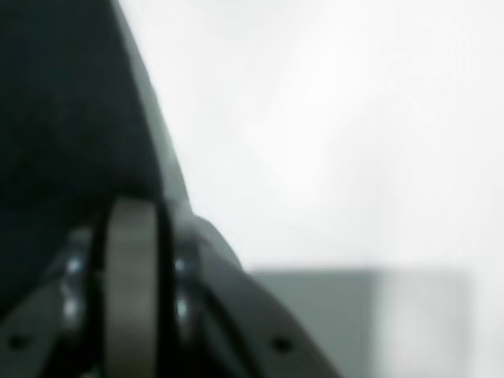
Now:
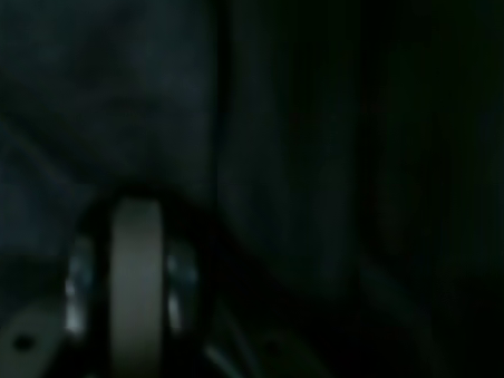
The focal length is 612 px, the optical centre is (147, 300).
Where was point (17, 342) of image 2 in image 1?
on the gripper
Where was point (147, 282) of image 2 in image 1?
moved
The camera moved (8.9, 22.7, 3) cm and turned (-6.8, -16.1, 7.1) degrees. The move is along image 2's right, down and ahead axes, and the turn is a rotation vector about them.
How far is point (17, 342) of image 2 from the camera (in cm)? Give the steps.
Same point in image 1: it moves with the camera, so can't triangulate
Depth by eye ~ 8.8 cm
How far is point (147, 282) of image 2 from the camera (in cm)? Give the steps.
Same point in image 1: it moved, so can't triangulate
Depth by eye ~ 9.6 cm
